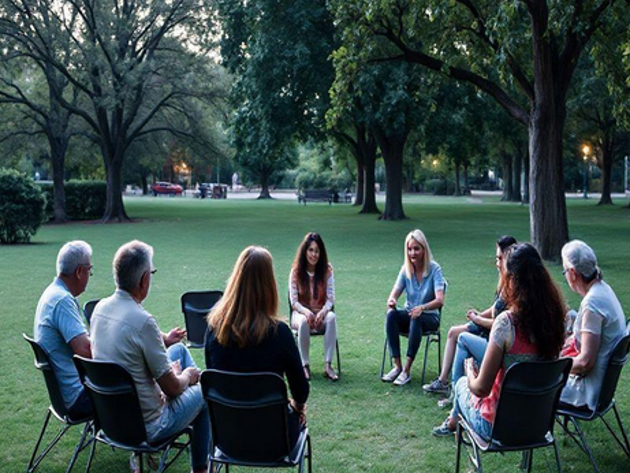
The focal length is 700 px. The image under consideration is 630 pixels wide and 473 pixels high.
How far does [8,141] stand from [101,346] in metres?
35.7

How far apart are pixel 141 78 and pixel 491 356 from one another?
3001 centimetres

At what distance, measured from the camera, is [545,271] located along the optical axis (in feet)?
13.7

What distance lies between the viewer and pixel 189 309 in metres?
6.24

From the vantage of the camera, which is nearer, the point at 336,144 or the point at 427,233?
the point at 427,233

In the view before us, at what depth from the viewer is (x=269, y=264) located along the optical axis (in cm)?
411

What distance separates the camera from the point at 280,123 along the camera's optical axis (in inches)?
1186

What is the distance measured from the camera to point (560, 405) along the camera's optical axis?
4.60 meters

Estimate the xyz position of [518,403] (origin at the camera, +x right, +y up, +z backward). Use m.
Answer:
(1.12, -0.92, -3.84)

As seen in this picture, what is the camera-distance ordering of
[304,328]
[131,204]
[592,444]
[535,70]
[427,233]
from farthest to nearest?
[131,204]
[427,233]
[535,70]
[304,328]
[592,444]

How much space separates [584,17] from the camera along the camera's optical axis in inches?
562

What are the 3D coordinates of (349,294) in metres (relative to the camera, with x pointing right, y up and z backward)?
(0.59, -1.01, -12.15)

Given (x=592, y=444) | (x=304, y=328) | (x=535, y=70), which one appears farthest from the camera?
(x=535, y=70)

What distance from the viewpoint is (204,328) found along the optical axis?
20.8 ft

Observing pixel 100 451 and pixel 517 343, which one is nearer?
pixel 517 343

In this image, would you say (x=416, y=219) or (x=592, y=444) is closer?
(x=592, y=444)

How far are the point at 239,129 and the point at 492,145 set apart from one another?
2232 cm

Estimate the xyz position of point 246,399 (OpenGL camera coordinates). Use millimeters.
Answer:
(-352, -843, -3639)

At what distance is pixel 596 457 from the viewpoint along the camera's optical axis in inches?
198

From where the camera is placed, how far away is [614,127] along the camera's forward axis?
39149 millimetres

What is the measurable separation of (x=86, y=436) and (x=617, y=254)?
15.9m

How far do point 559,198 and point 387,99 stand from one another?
12158mm

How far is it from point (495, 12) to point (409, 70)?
12.2 meters
